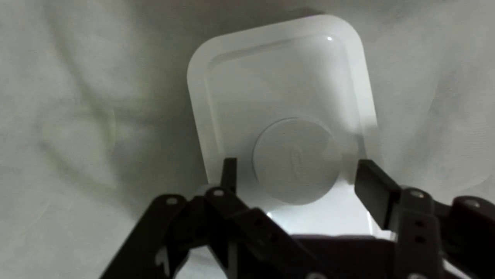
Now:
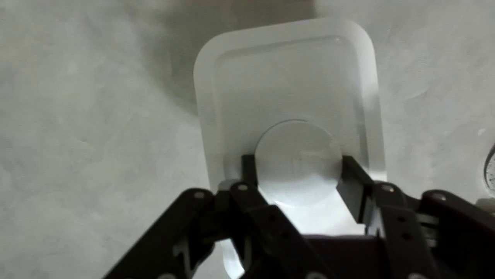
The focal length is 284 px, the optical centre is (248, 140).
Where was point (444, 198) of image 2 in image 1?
on the gripper
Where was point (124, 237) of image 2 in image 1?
out of view
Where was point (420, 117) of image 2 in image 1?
hidden
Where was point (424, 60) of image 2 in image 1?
[479, 136]
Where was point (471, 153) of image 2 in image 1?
out of view
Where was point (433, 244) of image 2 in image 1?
on the gripper
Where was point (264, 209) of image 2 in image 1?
on the gripper
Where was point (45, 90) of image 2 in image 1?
out of view
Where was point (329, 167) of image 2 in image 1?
moved
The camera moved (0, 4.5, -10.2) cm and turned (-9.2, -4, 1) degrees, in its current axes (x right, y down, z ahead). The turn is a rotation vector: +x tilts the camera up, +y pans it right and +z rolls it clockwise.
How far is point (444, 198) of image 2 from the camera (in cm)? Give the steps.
Same point in image 1: it moves with the camera, so can't triangulate
Depth by eye ≈ 11.5 cm
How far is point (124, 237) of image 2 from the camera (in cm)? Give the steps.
Same point in image 1: out of view, so can't triangulate
Depth by eye ≈ 36.0 cm
